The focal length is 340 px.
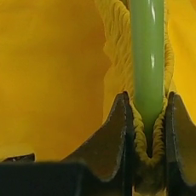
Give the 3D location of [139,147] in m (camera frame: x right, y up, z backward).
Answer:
(0.014, -0.017, -0.114)

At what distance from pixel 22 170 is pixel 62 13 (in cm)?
21.7

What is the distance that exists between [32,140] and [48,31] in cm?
7.7

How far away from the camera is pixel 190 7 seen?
0.231 meters

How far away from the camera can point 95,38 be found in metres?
0.232

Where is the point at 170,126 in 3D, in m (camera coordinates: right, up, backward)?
(0.023, -0.009, -0.106)

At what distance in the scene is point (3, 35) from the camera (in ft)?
0.817

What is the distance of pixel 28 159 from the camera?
0.240m

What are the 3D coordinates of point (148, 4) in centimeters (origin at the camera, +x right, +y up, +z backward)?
(1.6, 2.9, -10.2)

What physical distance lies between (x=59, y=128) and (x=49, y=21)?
0.249 feet

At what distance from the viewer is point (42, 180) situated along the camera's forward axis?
3.8 cm

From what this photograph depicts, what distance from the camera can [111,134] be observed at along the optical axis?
10.2 centimetres

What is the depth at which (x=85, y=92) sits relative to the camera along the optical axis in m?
0.230

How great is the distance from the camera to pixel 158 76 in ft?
0.369

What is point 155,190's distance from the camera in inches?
4.47
